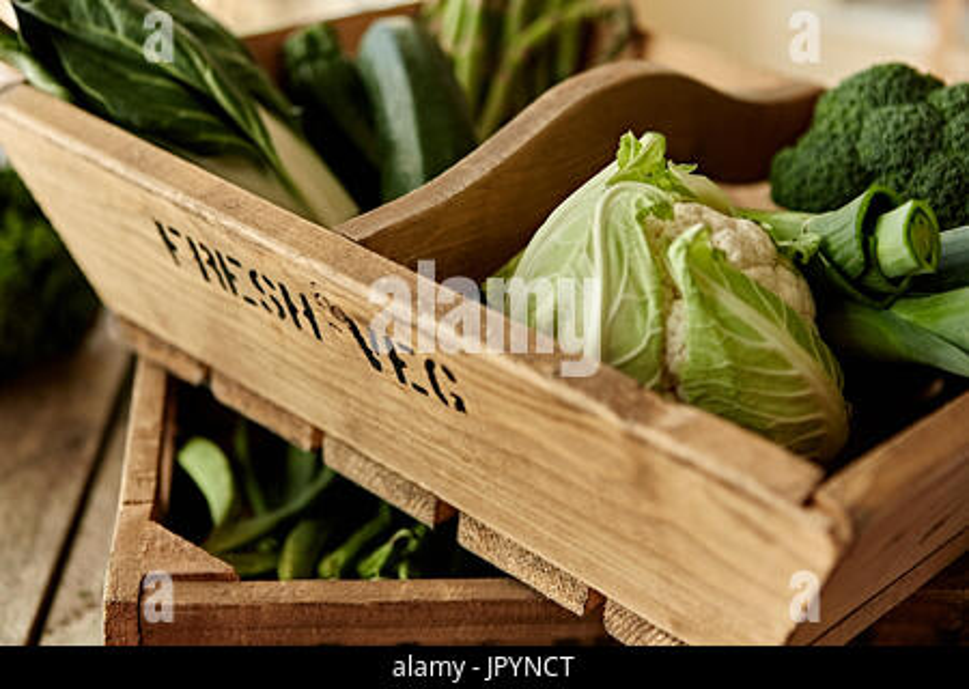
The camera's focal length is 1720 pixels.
As seen in the photo, which lies farther from the camera: the zucchini at pixel [334, 108] or the wooden plank at pixel [558, 169]?
Options: the wooden plank | the zucchini

the zucchini

Farther one, the spot at pixel [597, 5] or the green leafy vegetable at pixel [683, 298]?
Options: the spot at pixel [597, 5] | the green leafy vegetable at pixel [683, 298]

the spot at pixel [597, 5]

The wooden crate slat at pixel [367, 614] is how far from the camera?
Options: 43 centimeters | 86 centimeters

86 centimeters

Looking at this photo, what's the depth of the spot at pixel [466, 257]?
Options: 91 centimeters | 47 centimeters

91 centimeters

Say the depth of the spot at pixel [858, 119].
Options: 24 centimeters | 12 centimeters | 48 centimeters | 96 centimeters

96 centimeters

Depth reading at the spot at pixel [306, 494]?
Options: 102 centimeters | 267 centimeters | 165 centimeters

102 centimeters

